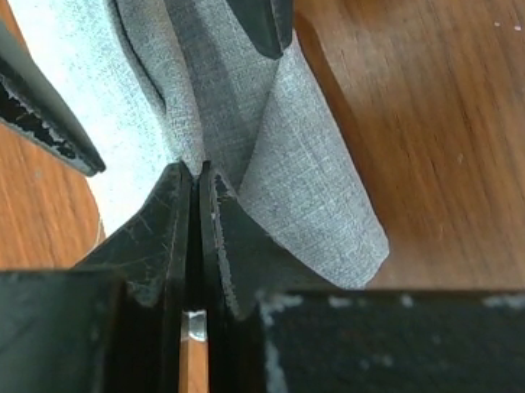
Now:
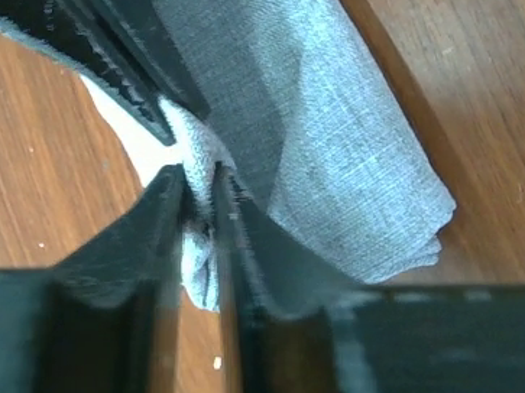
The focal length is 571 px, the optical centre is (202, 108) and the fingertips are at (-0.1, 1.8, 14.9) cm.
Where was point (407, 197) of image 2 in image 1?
[358, 236]
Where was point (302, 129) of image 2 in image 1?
[267, 170]
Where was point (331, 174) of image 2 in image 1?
[294, 213]
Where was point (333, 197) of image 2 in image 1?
[294, 234]
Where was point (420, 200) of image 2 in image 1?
[368, 238]
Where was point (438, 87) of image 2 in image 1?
[382, 138]
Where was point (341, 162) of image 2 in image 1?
[303, 203]
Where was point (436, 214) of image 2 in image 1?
[380, 251]
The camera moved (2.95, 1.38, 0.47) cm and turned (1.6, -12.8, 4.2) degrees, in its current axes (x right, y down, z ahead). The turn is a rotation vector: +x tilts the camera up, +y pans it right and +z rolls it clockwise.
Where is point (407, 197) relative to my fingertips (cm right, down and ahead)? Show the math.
Match in image 1: (358, 236)
Lens distortion: small
With the camera's turn undone = (358, 236) rotated by (-1.6, 12.8, -4.2) degrees = (519, 248)
Shift in x = 519 - 407 = 112 px
Pixels from centre = 519 - 202 = 317 px
Depth = (focal length · move right - pixels from centre · move ahead) / shift = (571 · 2.95 - 317 · 0.47) / 112 = (1684.45 - 148.99) / 112 = 1535.46 / 112 = 13.7 cm
Right of the camera = (x - centre x) · depth / focal length = (407 - 202) · 13.7 / 571 = 4.9 cm
Down from the camera = (y - centre y) · depth / focal length = (197 - 108) · 13.7 / 571 = 2.1 cm
From the fingertips = (right, down, depth) - fingertips = (4.9, 2.1, 13.7) - (-0.1, 1.8, 14.9) = (5.0, 0.3, -1.2) cm
Is that point where the fingertips would close? no
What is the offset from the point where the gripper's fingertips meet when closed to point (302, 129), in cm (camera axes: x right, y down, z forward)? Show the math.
Match in image 1: (267, 170)
Lens distortion: small
With the camera's turn undone = (267, 170) rotated by (-1.6, 12.8, -4.2) degrees = (408, 180)
Shift in x = 408 - 302 = 106 px
Pixels from centre = 408 - 202 = 206 px
Depth = (focal length · move right - pixels from centre · move ahead) / shift = (571 · 2.95 - 206 · 0.47) / 106 = (1684.45 - 96.82) / 106 = 1587.63 / 106 = 15.0 cm
Right of the camera = (x - centre x) · depth / focal length = (302 - 202) · 15.0 / 571 = 2.6 cm
Down from the camera = (y - centre y) · depth / focal length = (129 - 108) · 15.0 / 571 = 0.6 cm
From the fingertips = (right, down, depth) - fingertips = (2.6, 0.6, 15.0) - (-0.1, 1.8, 14.9) = (2.7, -1.2, 0.1) cm
Is that point where the fingertips would close? maybe
